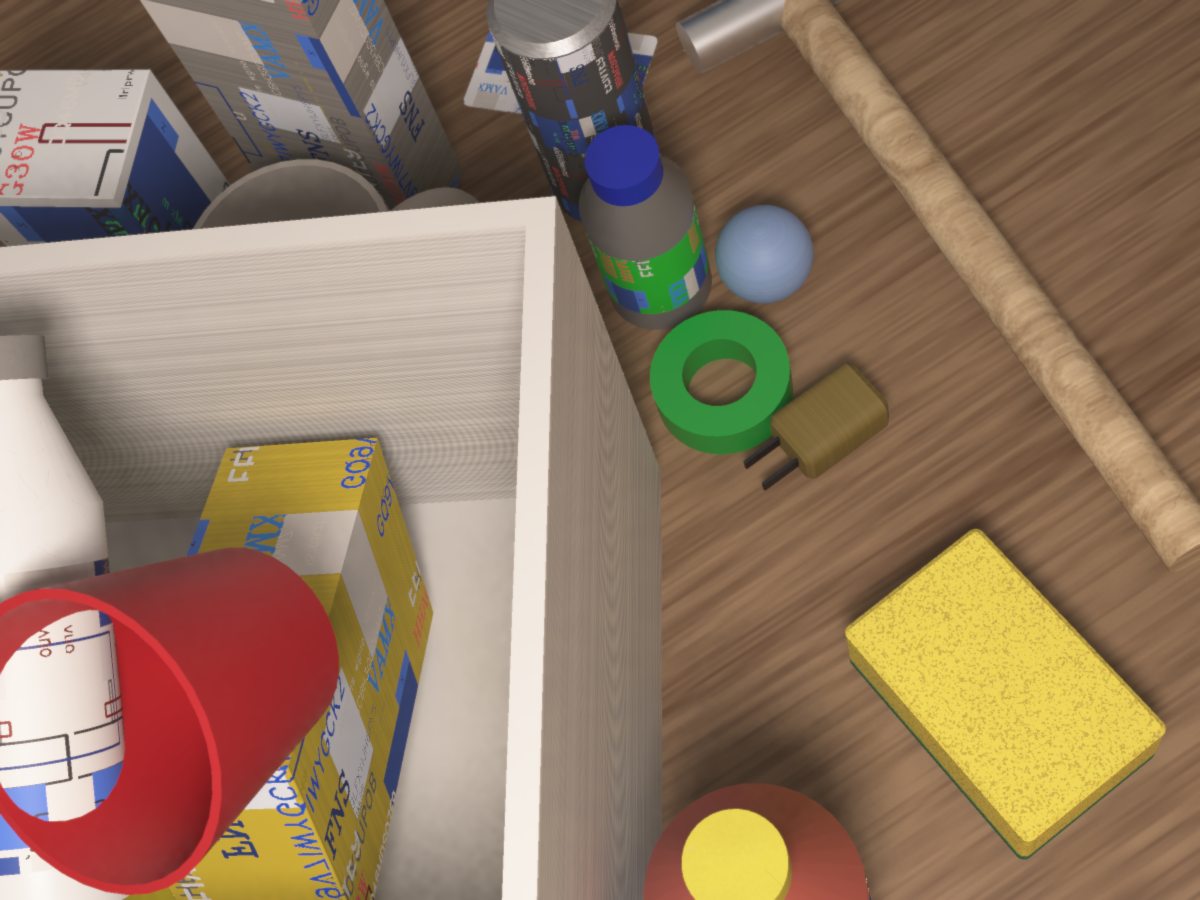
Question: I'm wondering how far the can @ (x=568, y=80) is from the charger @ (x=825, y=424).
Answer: Close to 17.5 cm.

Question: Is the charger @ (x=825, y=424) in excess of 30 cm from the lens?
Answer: yes

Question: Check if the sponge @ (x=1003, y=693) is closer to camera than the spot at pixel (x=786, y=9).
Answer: yes

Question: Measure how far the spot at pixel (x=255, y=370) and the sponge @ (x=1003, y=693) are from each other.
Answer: Close to 30.0 cm.

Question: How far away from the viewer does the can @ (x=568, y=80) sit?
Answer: It's about 67.2 cm away.

